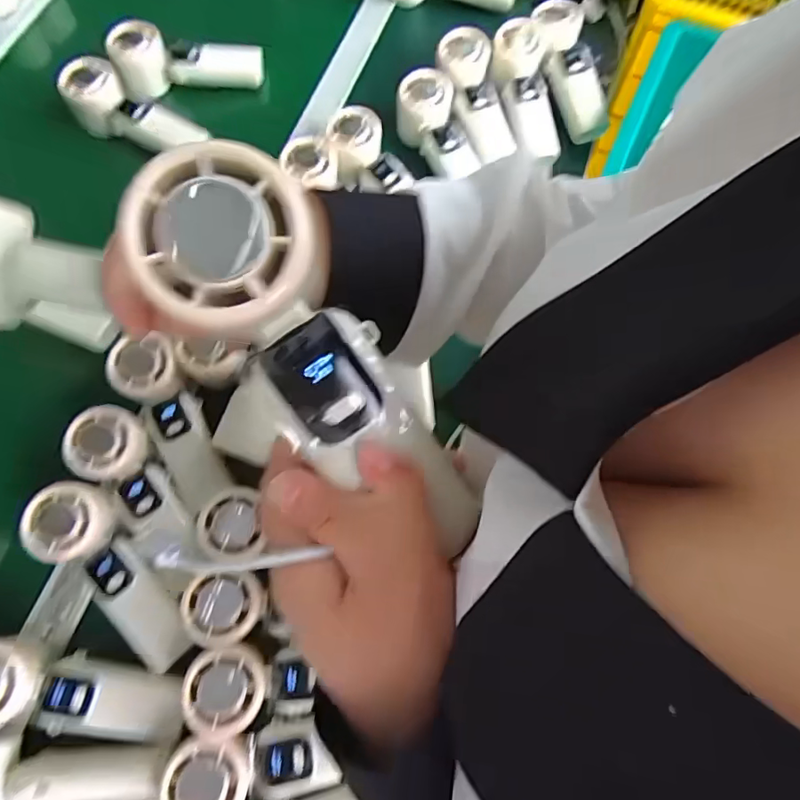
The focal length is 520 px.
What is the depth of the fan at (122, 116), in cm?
59.4
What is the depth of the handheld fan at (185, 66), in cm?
61.8
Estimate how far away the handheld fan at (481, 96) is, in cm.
58.0
